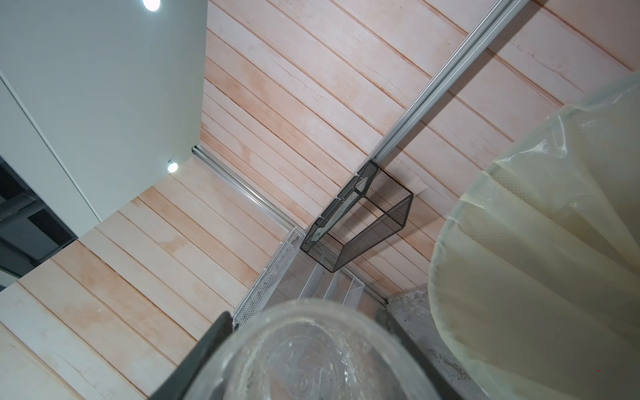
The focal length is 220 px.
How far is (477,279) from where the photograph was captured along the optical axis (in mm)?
237

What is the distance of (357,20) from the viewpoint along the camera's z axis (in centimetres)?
43.6

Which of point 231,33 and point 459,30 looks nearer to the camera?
point 459,30

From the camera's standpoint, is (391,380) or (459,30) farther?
(459,30)

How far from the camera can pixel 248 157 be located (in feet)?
2.622

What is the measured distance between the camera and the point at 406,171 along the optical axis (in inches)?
21.51

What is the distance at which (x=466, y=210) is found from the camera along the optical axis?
272mm

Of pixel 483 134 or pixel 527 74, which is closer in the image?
pixel 527 74

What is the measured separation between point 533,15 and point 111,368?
1.042 metres

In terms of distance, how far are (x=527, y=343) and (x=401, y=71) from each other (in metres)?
0.431

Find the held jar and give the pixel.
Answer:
[312,357]

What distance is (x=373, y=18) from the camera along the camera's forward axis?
423mm

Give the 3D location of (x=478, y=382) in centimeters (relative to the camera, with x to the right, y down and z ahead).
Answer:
(11.1, 11.2, 14.5)

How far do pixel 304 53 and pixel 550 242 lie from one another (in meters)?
0.524

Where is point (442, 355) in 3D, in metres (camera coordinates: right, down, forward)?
(0.309, 0.336, 0.510)

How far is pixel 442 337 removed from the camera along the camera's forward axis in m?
0.183

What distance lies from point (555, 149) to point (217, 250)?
79.0cm

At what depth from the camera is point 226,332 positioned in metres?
0.084
